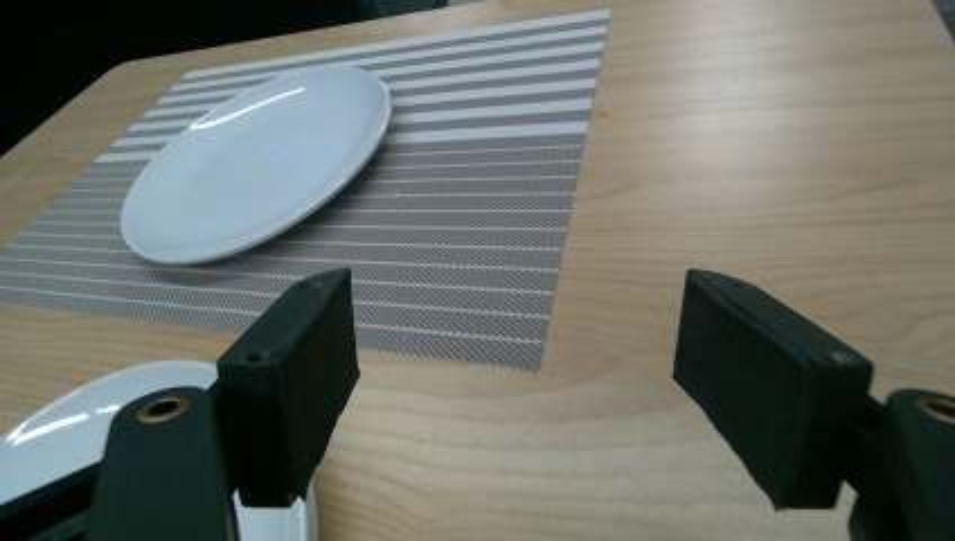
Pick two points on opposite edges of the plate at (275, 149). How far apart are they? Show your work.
Real size ≈ 19.8 cm
Edge pixels: (126, 243), (385, 88)
Apparent size = √((385 − 126)² + (243 − 88)²) = 302 px
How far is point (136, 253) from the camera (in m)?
0.335
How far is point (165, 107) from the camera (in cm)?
48.4
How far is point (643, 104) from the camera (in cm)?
28.6
